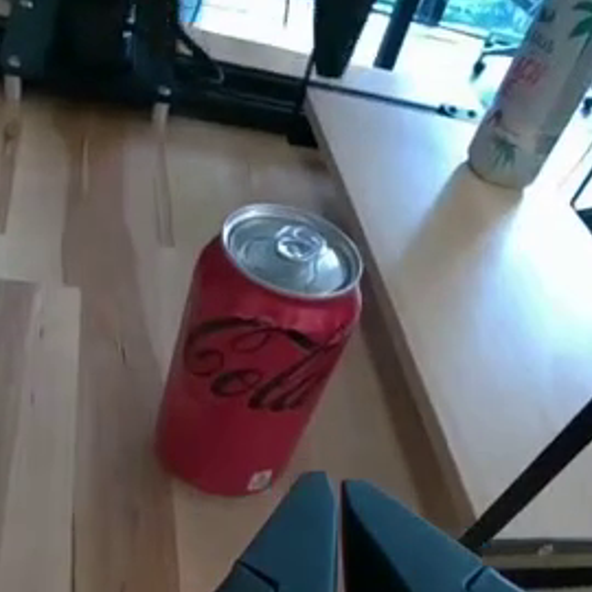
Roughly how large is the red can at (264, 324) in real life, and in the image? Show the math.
Real size ≈ 13.0 cm
Endpoints: (209, 492), (303, 211)
Size in pixels = √((303 - 209)² + (492 - 211)²) = 296 px
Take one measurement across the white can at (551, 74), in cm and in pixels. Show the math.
Real size ≈ 5.0 cm
Endpoints: (518, 55), (582, 93)
Size in pixels = √((582 - 518)² + (93 - 55)²) = 74 px
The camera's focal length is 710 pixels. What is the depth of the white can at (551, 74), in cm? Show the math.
Distance = focal length · real size / size in pixels = 710 · 5.0 / 74 = 48.0 cm
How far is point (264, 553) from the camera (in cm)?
7.6
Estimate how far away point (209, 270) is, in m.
0.259
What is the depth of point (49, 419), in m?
0.332
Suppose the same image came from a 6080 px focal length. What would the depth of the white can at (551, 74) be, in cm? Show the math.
Distance = focal length · real size / size in pixels = 6080 · 5.0 / 74 = 410.8 cm
